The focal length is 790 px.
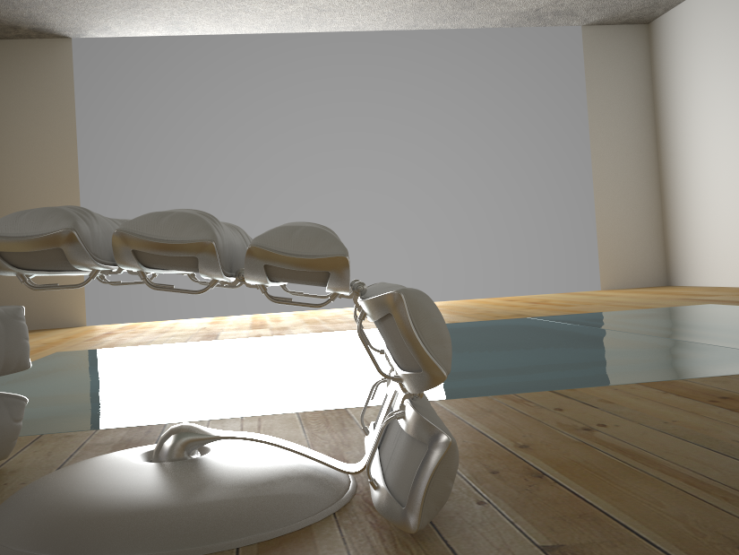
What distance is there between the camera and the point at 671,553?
0.88 meters

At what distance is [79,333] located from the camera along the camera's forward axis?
5713 millimetres

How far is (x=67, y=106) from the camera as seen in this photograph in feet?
21.7

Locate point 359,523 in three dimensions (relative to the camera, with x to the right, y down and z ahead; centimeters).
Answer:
(-1, 32, 104)

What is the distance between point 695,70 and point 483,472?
20.8 feet

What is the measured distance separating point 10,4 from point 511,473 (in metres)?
5.82

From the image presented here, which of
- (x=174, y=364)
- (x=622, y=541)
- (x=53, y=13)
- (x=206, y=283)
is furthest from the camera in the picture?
(x=53, y=13)

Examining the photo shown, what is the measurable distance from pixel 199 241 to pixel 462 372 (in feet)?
5.18

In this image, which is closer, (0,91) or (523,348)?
(523,348)

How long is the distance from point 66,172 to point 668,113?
5.32 meters

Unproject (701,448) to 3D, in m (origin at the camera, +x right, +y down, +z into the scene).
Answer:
(0.54, 0.28, 1.32)

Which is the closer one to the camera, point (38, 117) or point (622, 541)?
point (622, 541)

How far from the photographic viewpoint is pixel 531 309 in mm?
5161

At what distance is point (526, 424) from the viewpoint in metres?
1.60

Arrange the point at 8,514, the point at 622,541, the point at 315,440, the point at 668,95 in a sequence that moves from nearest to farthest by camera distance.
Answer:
the point at 622,541 → the point at 8,514 → the point at 315,440 → the point at 668,95

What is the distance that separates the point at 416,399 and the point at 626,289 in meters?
6.58

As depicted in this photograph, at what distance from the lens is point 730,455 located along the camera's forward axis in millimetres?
1266

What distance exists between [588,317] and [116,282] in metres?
3.25

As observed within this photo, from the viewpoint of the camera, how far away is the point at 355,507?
1.11 metres

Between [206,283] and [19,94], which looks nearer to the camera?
[206,283]

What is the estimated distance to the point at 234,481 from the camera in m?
1.09

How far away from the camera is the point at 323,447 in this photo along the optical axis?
1495 millimetres

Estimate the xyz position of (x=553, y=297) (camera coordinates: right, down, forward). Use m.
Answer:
(1.52, 0.16, 6.62)
